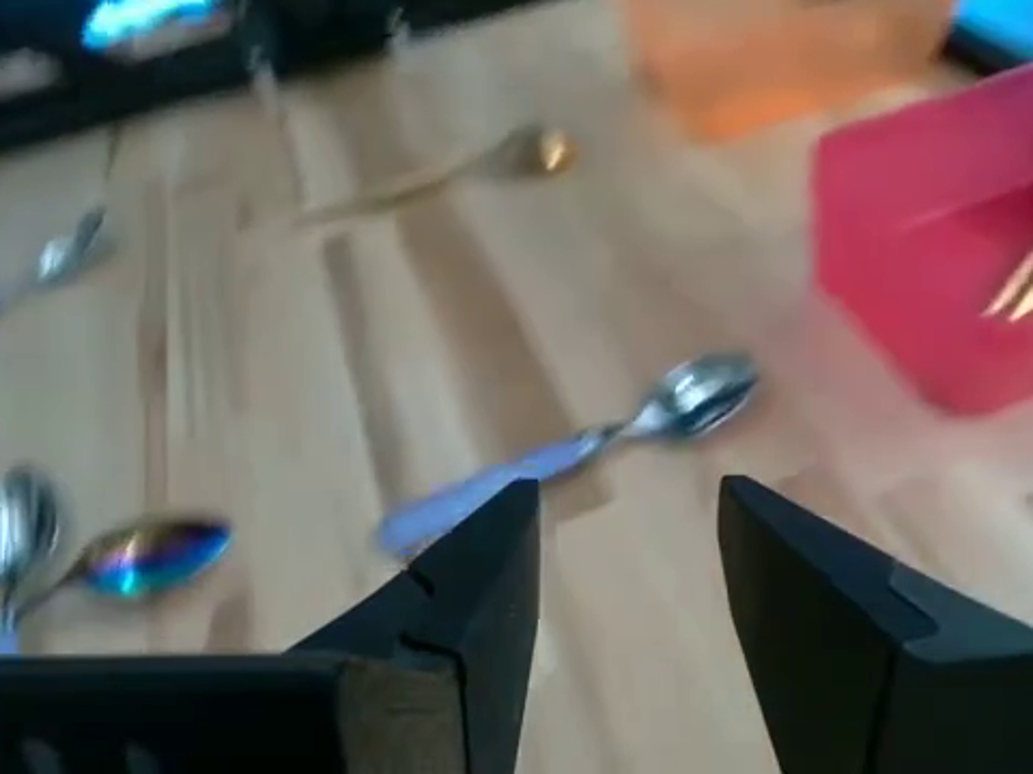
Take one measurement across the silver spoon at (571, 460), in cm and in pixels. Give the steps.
True size ≈ 16.6 cm
Opposite edges: (388, 552), (753, 369)
Size in pixels = √((753 - 388)² + (552 - 369)²) = 408 px
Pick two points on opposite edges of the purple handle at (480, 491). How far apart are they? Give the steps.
True size ≈ 9.9 cm
Opposite edges: (379, 544), (598, 430)
Size in pixels = √((598 - 379)² + (544 - 430)²) = 247 px
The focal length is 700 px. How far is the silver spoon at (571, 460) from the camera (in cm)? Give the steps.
Distance from the camera = focal length × true size / size in pixels = 700 × 16.6 / 408 = 28.5 cm
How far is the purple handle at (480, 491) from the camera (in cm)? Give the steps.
Distance from the camera = focal length × true size / size in pixels = 700 × 9.9 / 247 = 28.1 cm
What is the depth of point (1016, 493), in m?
0.261
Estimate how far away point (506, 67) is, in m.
0.511
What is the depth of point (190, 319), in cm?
37.6
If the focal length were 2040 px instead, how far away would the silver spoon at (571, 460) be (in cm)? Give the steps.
Distance from the camera = focal length × true size / size in pixels = 2040 × 16.6 / 408 = 83.0 cm
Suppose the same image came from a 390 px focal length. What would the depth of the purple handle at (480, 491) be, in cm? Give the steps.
Distance from the camera = focal length × true size / size in pixels = 390 × 9.9 / 247 = 15.6 cm
